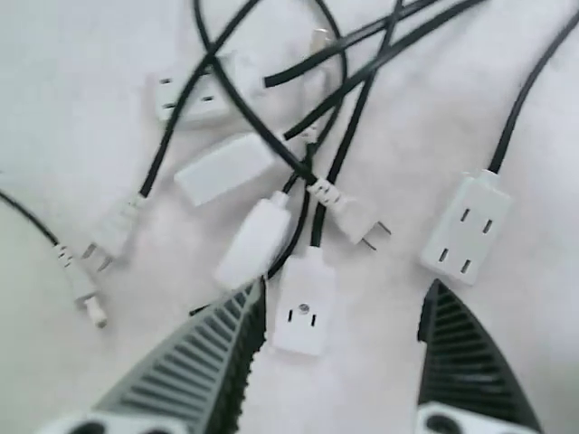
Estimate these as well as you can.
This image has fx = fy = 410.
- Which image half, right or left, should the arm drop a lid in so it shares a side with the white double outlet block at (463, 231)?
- Right
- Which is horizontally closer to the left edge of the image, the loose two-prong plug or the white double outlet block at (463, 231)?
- The loose two-prong plug
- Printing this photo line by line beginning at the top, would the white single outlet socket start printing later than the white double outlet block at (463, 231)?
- Yes
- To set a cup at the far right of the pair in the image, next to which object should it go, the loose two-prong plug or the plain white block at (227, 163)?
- The loose two-prong plug
